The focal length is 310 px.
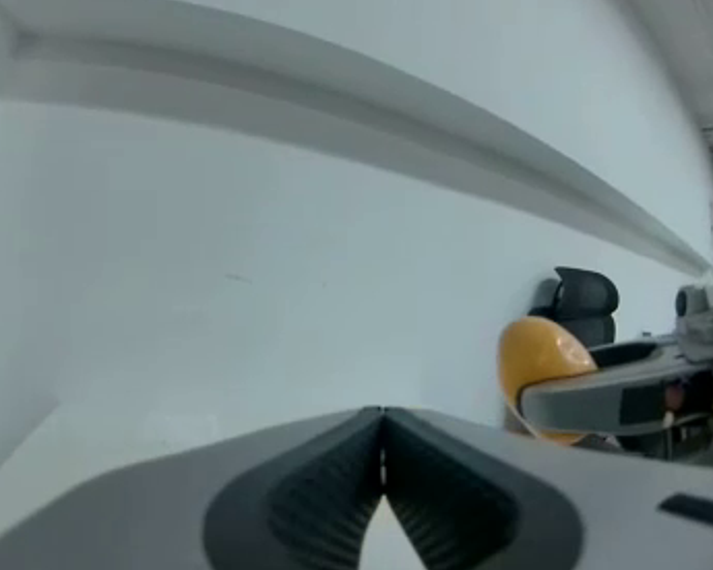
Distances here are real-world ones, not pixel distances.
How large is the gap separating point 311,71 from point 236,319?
1.696 ft

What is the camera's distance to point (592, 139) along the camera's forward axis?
81.7cm

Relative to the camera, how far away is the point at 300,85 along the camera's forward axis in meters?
0.588

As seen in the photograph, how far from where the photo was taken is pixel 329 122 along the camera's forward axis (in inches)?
24.49

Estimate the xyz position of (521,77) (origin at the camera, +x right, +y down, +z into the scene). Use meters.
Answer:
(0.437, -0.557, 0.658)

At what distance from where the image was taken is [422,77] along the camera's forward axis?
53.5cm

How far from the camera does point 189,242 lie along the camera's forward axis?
54.3 cm

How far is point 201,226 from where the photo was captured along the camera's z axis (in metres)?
0.550

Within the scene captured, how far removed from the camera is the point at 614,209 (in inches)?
43.52

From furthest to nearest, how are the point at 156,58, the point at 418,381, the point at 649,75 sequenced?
the point at 649,75 → the point at 418,381 → the point at 156,58

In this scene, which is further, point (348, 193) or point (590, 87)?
point (590, 87)

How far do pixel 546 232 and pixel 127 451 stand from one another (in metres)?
1.230

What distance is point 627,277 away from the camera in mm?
1261

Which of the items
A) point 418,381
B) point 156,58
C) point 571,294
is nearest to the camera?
point 156,58

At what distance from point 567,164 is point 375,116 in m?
0.628

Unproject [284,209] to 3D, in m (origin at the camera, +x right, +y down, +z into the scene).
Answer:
(-0.146, -0.149, 0.606)

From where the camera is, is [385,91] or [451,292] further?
[451,292]

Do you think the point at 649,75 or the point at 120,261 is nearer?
the point at 120,261

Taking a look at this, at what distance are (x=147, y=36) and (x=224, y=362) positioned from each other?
2.118 ft

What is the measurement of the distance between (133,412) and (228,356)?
221 millimetres

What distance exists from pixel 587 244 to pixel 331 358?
1.116 m

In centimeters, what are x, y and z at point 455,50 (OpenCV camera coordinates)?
(21.5, -52.8, 56.5)

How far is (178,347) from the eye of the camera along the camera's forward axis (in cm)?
55.2
